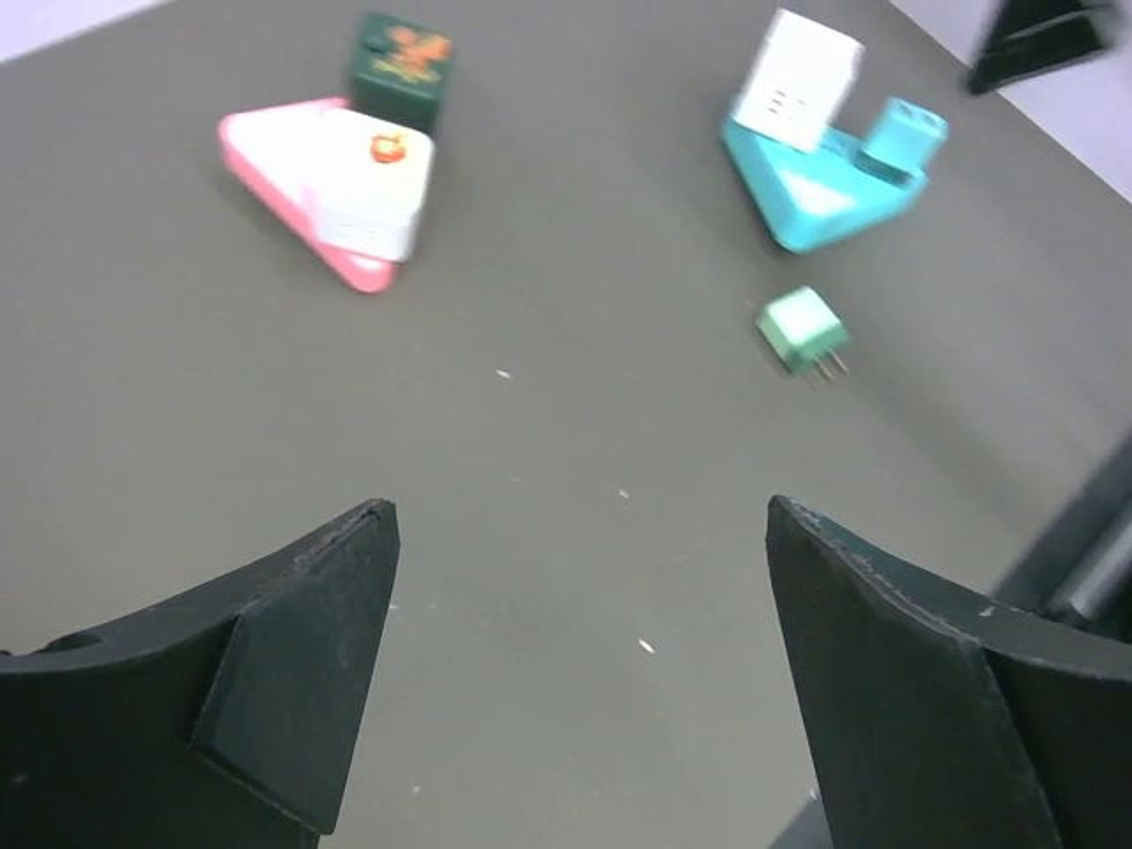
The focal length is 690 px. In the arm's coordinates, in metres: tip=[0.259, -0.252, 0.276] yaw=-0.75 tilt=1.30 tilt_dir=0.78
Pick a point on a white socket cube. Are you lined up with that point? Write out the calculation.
White socket cube: at (367, 163)
Spot straight below the gripper: (524, 652)
Gap right in the picture ≈ -0.098 m
Gap up in the picture ≈ 0.241 m
Picture right, in the arm's axes = (cos(yaw), sin(yaw)) = (cos(-0.75), sin(-0.75)) = (0.732, -0.682)
Picture up, in the arm's axes = (-sin(yaw), cos(yaw)) = (0.682, 0.732)
Move = gap right * picture right + gap up * picture up = -0.098 * (0.732, -0.682) + 0.241 * (0.682, 0.732) = (0.093, 0.243) m
Target = tip + move = (0.259, -0.252) + (0.093, 0.243) = (0.352, -0.009) m
Distance to move = sqrt(0.093^2 + 0.243^2) = 0.260 m
Lined up (within 0.02 m)? 0.260 >= 0.02, so no
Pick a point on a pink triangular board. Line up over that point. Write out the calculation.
Pink triangular board: at (266, 140)
Spot straight below the gripper: (524, 652)
Gap right in the picture ≈ -0.172 m
Gap up in the picture ≈ 0.292 m
Picture right, in the arm's axes = (cos(yaw), sin(yaw)) = (cos(-0.75), sin(-0.75)) = (0.732, -0.682)
Picture up, in the arm's axes = (-sin(yaw), cos(yaw)) = (0.682, 0.732)
Move = gap right * picture right + gap up * picture up = -0.172 * (0.732, -0.682) + 0.292 * (0.682, 0.732) = (0.073, 0.331) m
Target = tip + move = (0.259, -0.252) + (0.073, 0.331) = (0.332, 0.079) m
Distance to move = sqrt(0.073^2 + 0.331^2) = 0.339 m
Lined up before moving (within 0.02 m)? 0.339 >= 0.02, so no
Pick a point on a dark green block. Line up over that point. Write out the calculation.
Dark green block: at (398, 61)
Spot straight below the gripper: (524, 652)
Gap right in the picture ≈ -0.090 m
Gap up in the picture ≈ 0.323 m
Picture right, in the arm's axes = (cos(yaw), sin(yaw)) = (cos(-0.75), sin(-0.75)) = (0.732, -0.682)
Picture up, in the arm's axes = (-sin(yaw), cos(yaw)) = (0.682, 0.732)
Move = gap right * picture right + gap up * picture up = -0.090 * (0.732, -0.682) + 0.323 * (0.682, 0.732) = (0.154, 0.298) m
Target = tip + move = (0.259, -0.252) + (0.154, 0.298) = (0.413, 0.046) m
Distance to move = sqrt(0.154^2 + 0.298^2) = 0.335 m
Lined up before moving (within 0.02 m)? 0.335 >= 0.02, so no
